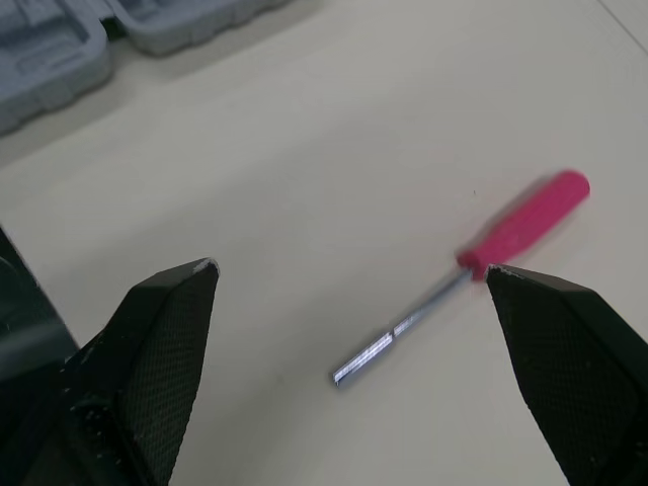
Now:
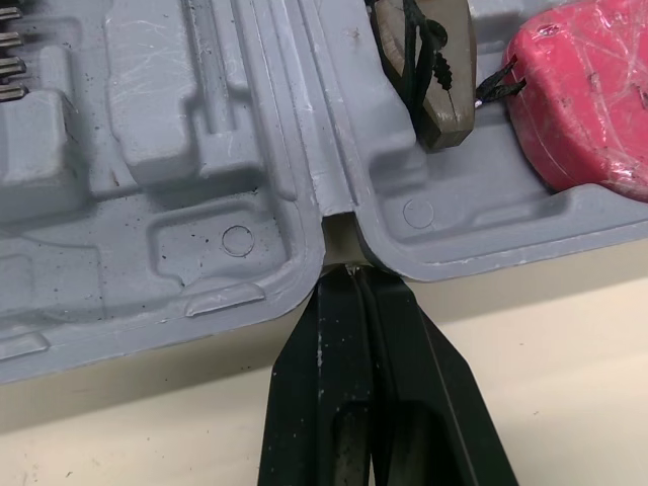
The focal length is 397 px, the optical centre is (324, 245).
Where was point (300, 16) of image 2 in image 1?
out of view
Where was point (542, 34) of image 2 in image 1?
out of view
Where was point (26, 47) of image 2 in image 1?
out of view
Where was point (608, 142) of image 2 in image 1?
out of view
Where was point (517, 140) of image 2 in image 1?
out of view
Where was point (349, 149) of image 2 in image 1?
out of view
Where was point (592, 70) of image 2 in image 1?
out of view
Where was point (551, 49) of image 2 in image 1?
out of view
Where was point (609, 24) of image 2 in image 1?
out of view
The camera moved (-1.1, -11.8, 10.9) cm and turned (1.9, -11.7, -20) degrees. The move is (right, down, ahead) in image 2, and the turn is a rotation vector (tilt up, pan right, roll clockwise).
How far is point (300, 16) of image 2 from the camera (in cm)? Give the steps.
Match in image 1: out of view, so can't triangulate
Depth by eye: about 10.1 cm
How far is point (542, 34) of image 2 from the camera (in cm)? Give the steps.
Match in image 1: out of view, so can't triangulate
Depth by eye: about 9.9 cm
